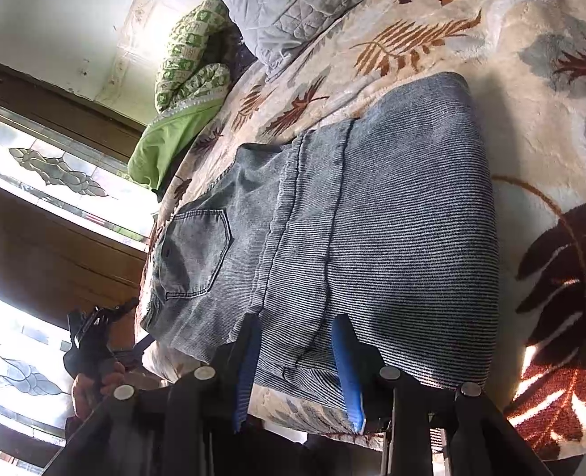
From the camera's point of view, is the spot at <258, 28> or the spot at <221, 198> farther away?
Farther: the spot at <258, 28>
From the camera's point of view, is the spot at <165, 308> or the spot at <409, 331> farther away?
Farther: the spot at <165, 308>
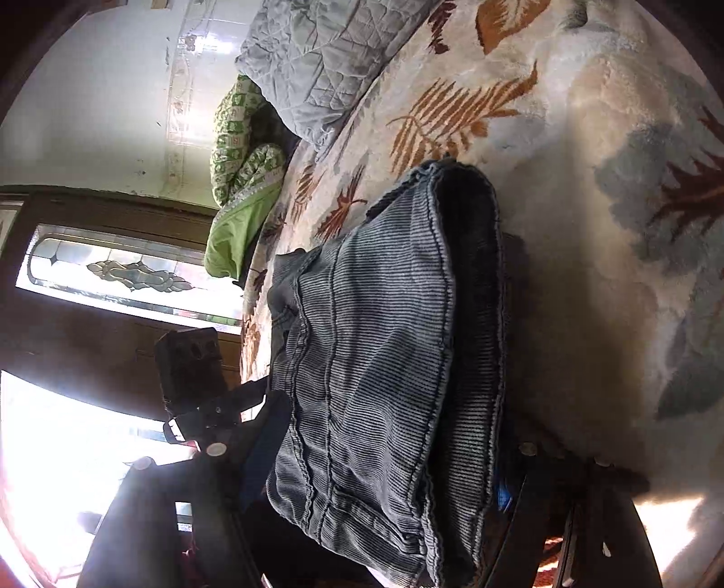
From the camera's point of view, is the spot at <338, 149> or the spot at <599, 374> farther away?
Farther: the spot at <338, 149>
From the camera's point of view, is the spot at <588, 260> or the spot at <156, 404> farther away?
Farther: the spot at <156, 404>
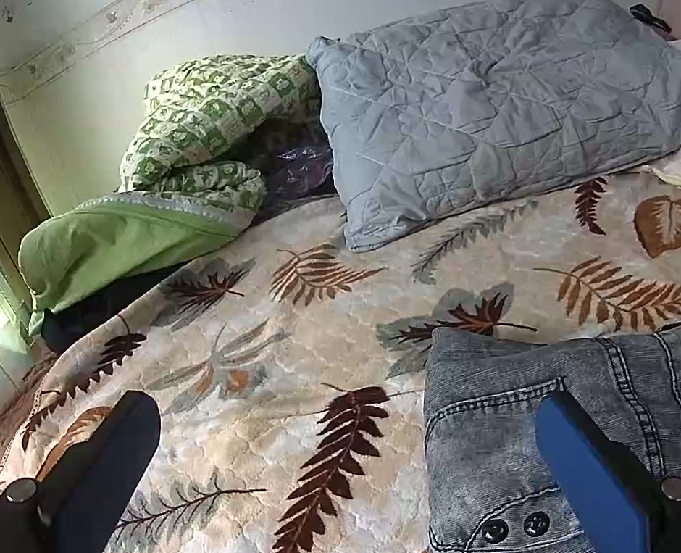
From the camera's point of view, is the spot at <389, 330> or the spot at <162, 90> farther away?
Farther: the spot at <162, 90>
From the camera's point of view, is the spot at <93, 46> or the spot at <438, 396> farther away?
Farther: the spot at <93, 46>
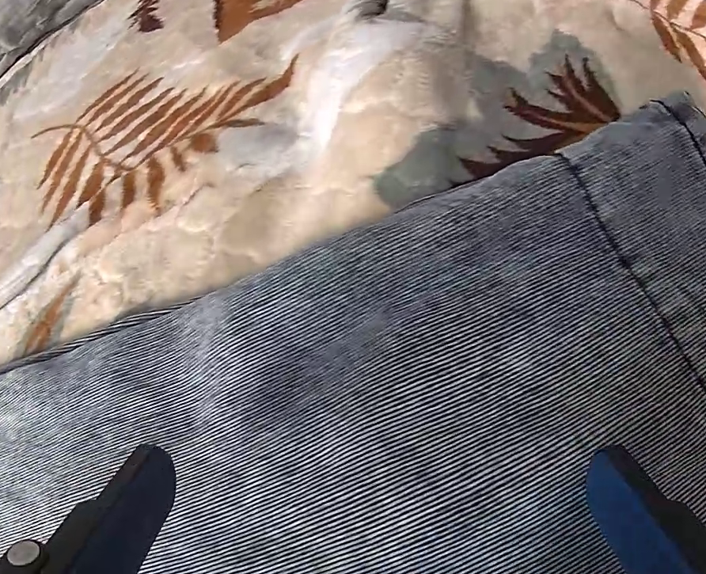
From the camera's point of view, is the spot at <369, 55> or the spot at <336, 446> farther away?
Farther: the spot at <369, 55>
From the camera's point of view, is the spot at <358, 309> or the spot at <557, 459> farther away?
Farther: the spot at <358, 309>
